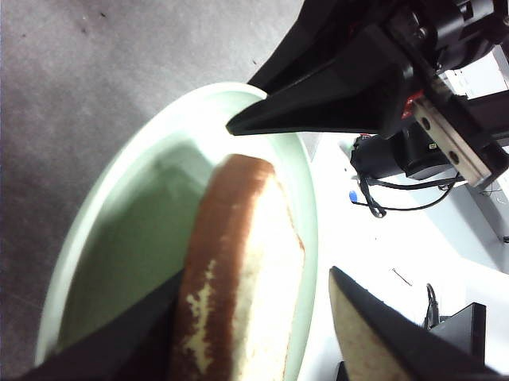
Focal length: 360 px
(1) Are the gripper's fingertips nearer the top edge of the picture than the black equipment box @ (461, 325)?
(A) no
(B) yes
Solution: B
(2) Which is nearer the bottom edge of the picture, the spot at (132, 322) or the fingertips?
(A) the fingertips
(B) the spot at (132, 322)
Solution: B
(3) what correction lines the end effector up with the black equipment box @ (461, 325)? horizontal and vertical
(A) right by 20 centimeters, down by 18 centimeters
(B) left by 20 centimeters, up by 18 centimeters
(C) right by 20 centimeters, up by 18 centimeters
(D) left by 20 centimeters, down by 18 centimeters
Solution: A
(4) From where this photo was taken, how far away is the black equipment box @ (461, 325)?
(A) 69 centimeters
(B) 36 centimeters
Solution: B
